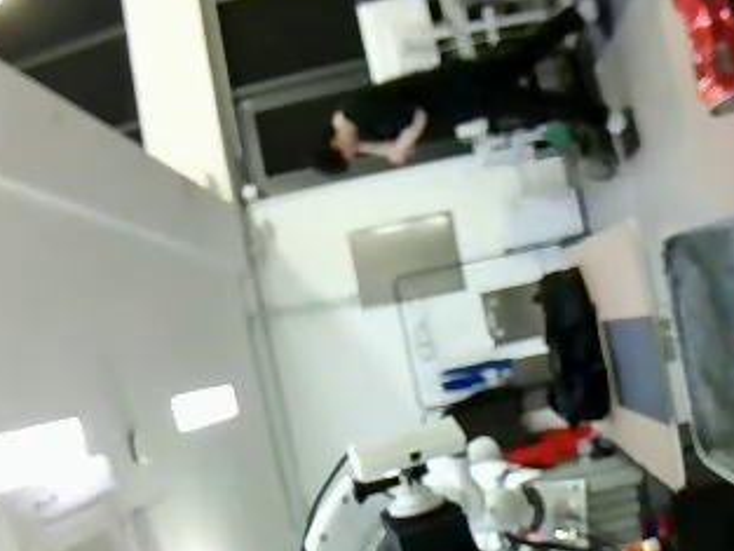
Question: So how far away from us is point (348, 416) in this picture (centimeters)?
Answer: around 558.8 cm

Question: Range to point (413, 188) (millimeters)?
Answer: around 5564 mm

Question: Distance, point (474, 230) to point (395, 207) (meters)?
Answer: around 0.541 m

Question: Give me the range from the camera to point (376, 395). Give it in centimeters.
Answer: around 555.7 cm

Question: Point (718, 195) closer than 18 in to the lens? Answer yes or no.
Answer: no

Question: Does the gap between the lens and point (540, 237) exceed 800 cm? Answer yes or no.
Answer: no

